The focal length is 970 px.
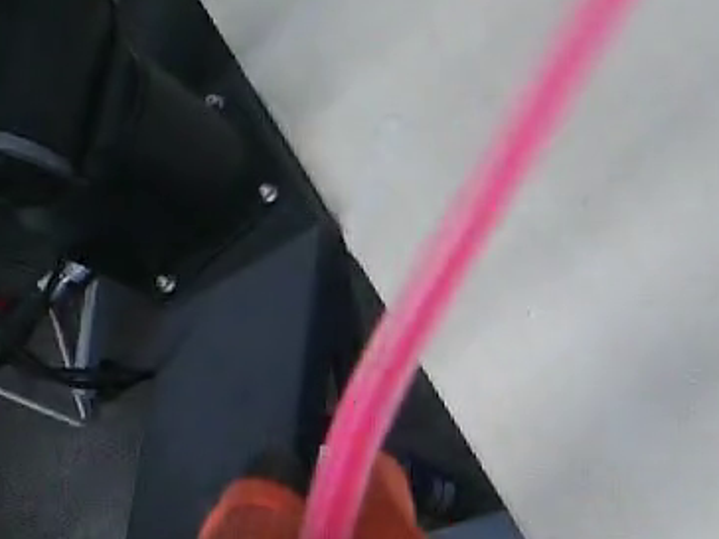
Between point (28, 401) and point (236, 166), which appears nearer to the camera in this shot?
point (236, 166)

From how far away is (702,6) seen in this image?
42.1 centimetres

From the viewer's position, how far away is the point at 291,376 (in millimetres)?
475

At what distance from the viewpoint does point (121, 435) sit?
1.742m

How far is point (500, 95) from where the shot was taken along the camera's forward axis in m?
0.463

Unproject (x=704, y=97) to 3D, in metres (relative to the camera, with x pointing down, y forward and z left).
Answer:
(-0.070, 0.406, -0.141)

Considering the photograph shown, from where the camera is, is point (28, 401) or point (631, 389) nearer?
point (631, 389)

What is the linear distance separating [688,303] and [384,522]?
311 millimetres

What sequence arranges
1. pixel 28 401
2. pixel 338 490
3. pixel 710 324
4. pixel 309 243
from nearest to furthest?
pixel 338 490
pixel 710 324
pixel 309 243
pixel 28 401

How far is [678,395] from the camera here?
1.214ft

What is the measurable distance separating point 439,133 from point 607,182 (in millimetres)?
93

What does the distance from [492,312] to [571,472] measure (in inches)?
3.05

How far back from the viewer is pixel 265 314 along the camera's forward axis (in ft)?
1.585

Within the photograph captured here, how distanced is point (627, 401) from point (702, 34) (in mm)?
159

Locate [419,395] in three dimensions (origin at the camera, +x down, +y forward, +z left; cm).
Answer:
(5.9, 45.2, -2.8)

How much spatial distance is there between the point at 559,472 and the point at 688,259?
0.097 meters

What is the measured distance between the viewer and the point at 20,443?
6.166ft

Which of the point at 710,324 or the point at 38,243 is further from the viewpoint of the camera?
the point at 38,243

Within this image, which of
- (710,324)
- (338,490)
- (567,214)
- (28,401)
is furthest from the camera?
(28,401)

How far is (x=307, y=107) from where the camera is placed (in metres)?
0.530

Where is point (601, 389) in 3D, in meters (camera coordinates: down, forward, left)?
(0.047, 0.387, -0.094)

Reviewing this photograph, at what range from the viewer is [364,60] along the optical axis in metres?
0.519

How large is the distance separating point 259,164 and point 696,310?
228 millimetres
